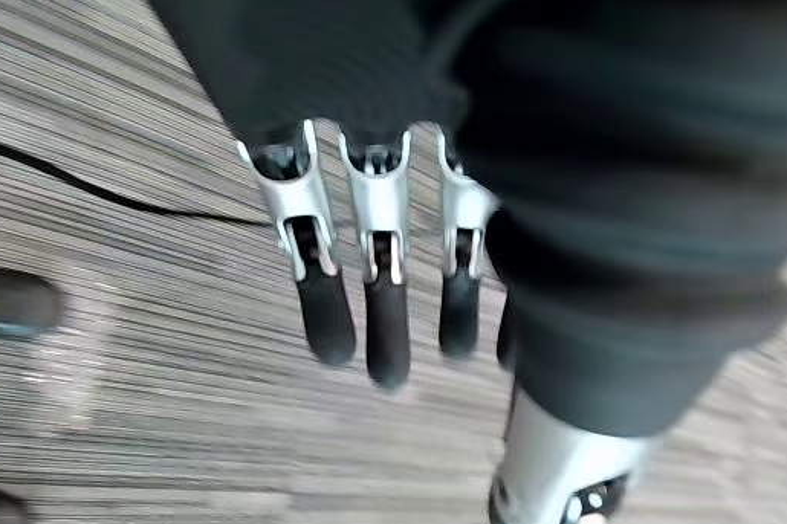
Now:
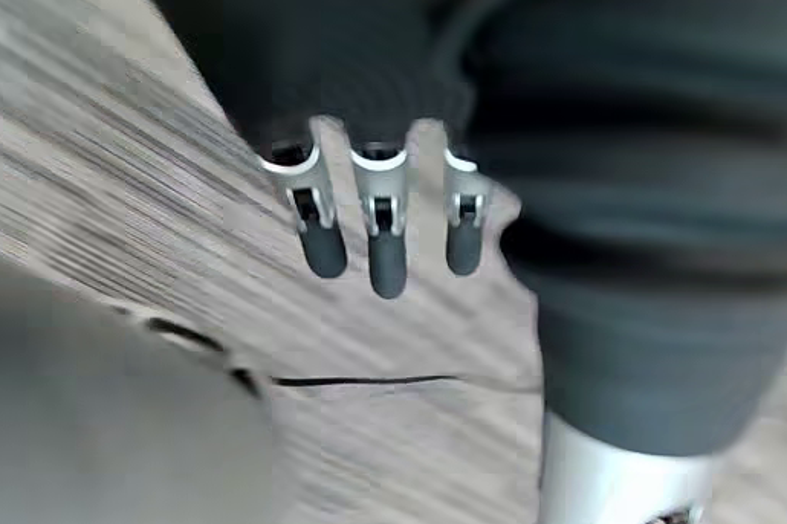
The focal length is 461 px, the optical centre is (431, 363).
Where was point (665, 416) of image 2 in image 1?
on the gripper
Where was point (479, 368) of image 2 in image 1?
hidden
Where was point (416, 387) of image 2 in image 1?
hidden
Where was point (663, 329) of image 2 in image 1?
on the gripper
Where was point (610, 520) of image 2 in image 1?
on the gripper
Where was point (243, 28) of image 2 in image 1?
on the gripper
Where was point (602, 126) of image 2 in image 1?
on the gripper
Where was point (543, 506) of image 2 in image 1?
on the gripper
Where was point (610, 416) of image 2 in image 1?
on the gripper
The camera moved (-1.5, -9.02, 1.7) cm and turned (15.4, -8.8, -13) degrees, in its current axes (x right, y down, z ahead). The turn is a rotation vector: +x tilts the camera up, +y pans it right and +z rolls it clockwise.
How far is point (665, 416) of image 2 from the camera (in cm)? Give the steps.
Same point in image 1: it moves with the camera, so can't triangulate
Depth: about 7.0 cm
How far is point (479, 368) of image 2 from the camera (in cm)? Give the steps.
Same point in image 1: hidden, so can't triangulate
Depth: about 67.1 cm
